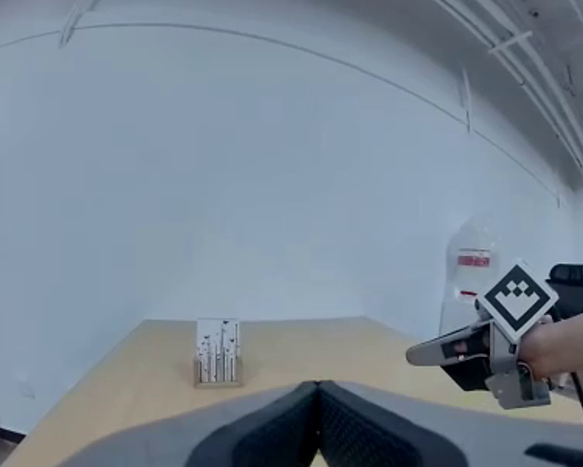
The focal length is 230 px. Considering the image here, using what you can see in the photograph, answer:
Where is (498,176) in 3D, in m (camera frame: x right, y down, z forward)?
(1.742, -0.551, 1.579)

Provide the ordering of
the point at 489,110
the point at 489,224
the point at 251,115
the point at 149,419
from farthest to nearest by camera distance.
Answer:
the point at 489,110, the point at 489,224, the point at 251,115, the point at 149,419

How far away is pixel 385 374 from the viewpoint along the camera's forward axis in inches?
18.97

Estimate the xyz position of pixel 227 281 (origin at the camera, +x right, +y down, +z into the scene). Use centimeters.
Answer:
(-26.1, 19.0, 92.0)

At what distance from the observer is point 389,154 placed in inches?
47.52

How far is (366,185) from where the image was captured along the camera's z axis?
1144 millimetres

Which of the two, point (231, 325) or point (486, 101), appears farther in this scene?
point (486, 101)

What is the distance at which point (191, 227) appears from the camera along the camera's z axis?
898 mm

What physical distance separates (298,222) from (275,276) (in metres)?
0.26

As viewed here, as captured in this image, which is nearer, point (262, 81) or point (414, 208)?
point (262, 81)

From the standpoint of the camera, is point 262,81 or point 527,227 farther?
point 527,227

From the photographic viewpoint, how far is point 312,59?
111.9cm

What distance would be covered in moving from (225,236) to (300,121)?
62.6 cm

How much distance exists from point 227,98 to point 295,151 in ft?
1.26

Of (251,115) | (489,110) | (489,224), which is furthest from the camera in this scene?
(489,110)

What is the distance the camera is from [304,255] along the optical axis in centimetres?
102.3

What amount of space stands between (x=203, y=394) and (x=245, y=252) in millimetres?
616

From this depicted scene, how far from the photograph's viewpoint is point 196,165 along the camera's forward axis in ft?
3.02

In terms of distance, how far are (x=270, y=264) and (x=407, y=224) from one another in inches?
30.82

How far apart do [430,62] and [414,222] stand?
1298mm

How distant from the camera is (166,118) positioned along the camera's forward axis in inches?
35.37

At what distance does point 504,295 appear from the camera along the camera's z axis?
0.18 meters

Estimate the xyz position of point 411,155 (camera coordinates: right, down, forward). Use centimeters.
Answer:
(69.0, -47.1, 125.9)
